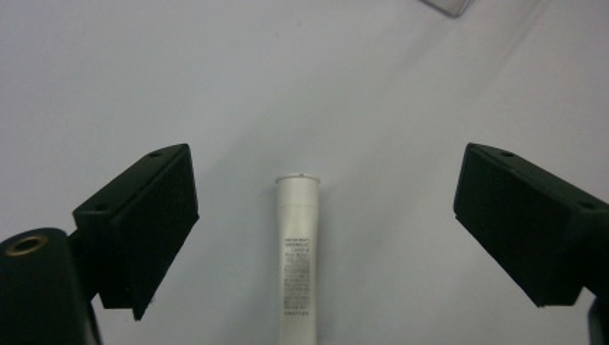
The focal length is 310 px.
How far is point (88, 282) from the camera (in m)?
0.063
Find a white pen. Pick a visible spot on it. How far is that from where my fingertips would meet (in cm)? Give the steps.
Where the fingertips would meet: pixel (332, 178), depth: about 11.2 cm
White pen: pixel (298, 252), depth: about 16.7 cm
Forward = object depth - fingertip depth = 16.7 - 11.2 = 5.5 cm
Right of the fingertips: about -1.3 cm
Down from the fingertips: about 4.1 cm
Straight-line distance = sqrt(forward^2 + right^2 + down^2) = sqrt(5.5^2 + (-1.3)^2 + 4.1^2) = 7.0 cm
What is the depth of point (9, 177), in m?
0.210
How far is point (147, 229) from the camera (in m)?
0.071
